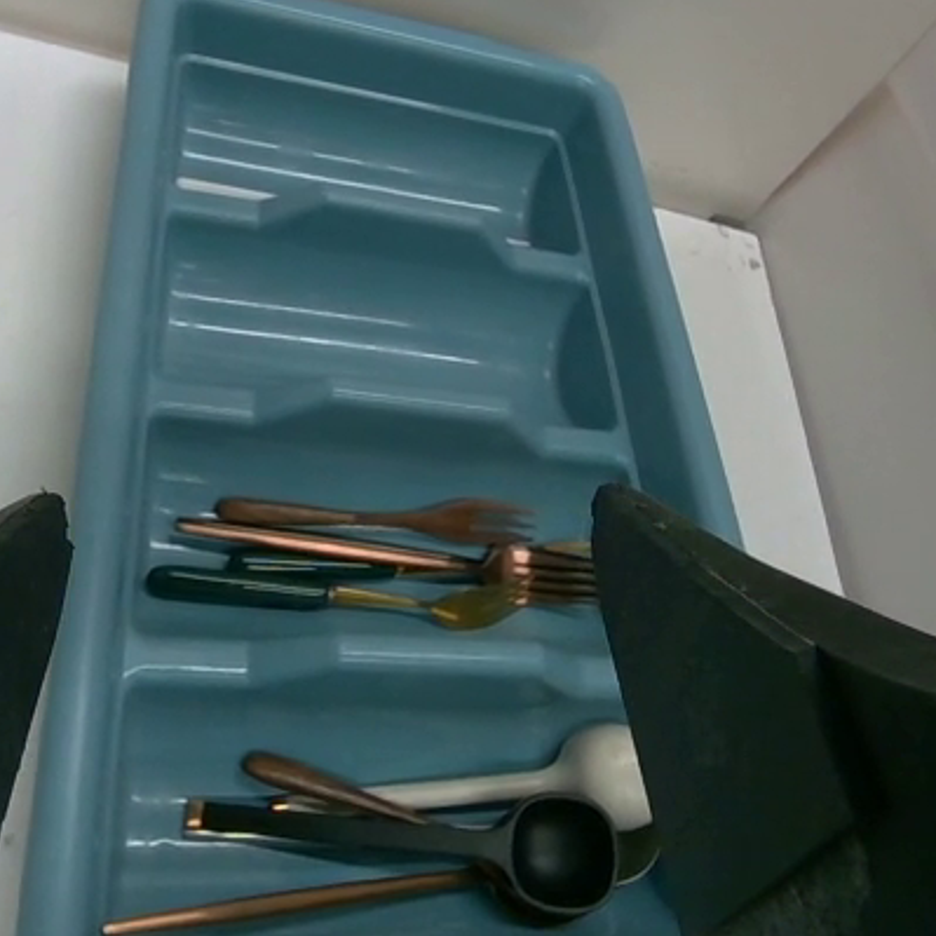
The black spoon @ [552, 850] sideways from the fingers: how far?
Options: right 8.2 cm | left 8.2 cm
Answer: right 8.2 cm
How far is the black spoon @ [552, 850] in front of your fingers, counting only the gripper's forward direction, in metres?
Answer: 0.014 m
